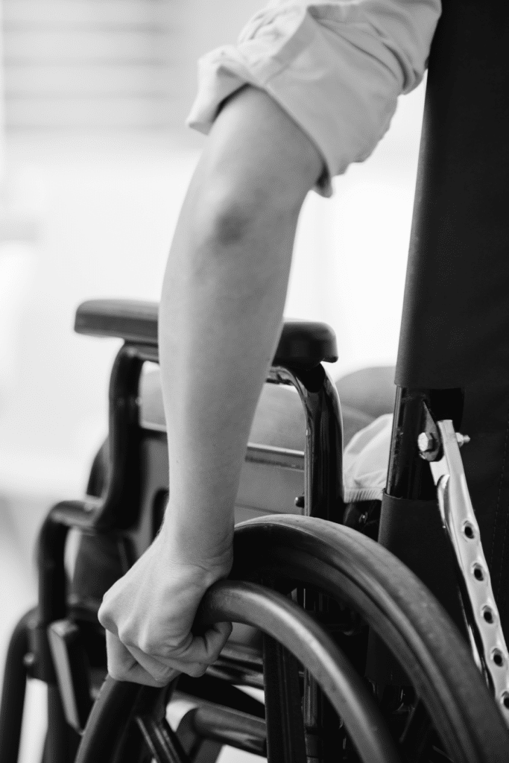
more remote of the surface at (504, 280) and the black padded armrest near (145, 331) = The black padded armrest near (145, 331).
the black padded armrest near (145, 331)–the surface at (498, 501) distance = 0.343 m.
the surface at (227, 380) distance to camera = 0.988 m.
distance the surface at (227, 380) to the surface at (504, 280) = 0.212 m.
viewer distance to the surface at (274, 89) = 0.944 m.
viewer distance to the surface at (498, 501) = 1.078 m.
